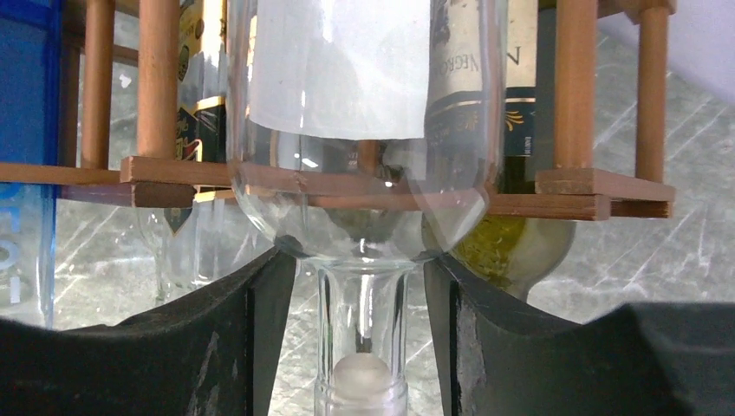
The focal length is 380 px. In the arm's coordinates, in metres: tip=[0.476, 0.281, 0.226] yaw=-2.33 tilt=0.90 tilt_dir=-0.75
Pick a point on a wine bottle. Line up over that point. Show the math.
Wine bottle: pixel (364, 130)
Where the gripper would land: (359, 253)
Error right in the image ≈ 0.004 m
Error up in the image ≈ 0.038 m
Image right, in the arm's axes = (cos(yaw), sin(yaw)) = (cos(-2.33), sin(-2.33)) = (-0.688, -0.725)
Image up, in the arm's axes = (-sin(yaw), cos(yaw)) = (0.725, -0.688)
Move = error right × image right + error up × image up = 0.004 × (-0.688, -0.725) + 0.038 × (0.725, -0.688) = (0.025, -0.029) m
Target = tip + move = (0.476, 0.281) + (0.025, -0.029) = (0.501, 0.252) m
Length of the move = √(0.025² + (-0.029)²) = 0.038 m
Lined up before the move (within 0.02 m)? 0.038 ≥ 0.02, so no
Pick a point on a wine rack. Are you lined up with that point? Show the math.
Wine rack: pixel (159, 104)
Where the gripper would land: (359, 253)
Error right in the image ≈ -0.069 m
Error up in the image ≈ 0.054 m
Image right, in the arm's axes = (cos(yaw), sin(yaw)) = (cos(-2.33), sin(-2.33)) = (-0.688, -0.725)
Image up, in the arm's axes = (-sin(yaw), cos(yaw)) = (0.725, -0.688)
Move = error right × image right + error up × image up = -0.069 × (-0.688, -0.725) + 0.054 × (0.725, -0.688) = (0.087, 0.013) m
Target = tip + move = (0.476, 0.281) + (0.087, 0.013) = (0.563, 0.294) m
Length of the move = √(0.087² + 0.013²) = 0.088 m
Lined up (within 0.02 m)? 0.088 ≥ 0.02, so no
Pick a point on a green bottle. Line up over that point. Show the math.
Green bottle: pixel (512, 247)
Where the gripper would land: (359, 253)
Error right in the image ≈ 0.076 m
Error up in the image ≈ -0.001 m
Image right, in the arm's axes = (cos(yaw), sin(yaw)) = (cos(-2.33), sin(-2.33)) = (-0.688, -0.725)
Image up, in the arm's axes = (-sin(yaw), cos(yaw)) = (0.725, -0.688)
Move = error right × image right + error up × image up = 0.076 × (-0.688, -0.725) + (-0.001) × (0.725, -0.688) = (-0.053, -0.054) m
Target = tip + move = (0.476, 0.281) + (-0.053, -0.054) = (0.423, 0.227) m
Length of the move = √((-0.053)² + (-0.054)²) = 0.076 m
Lined up before the move (within 0.02 m)? 0.076 ≥ 0.02, so no
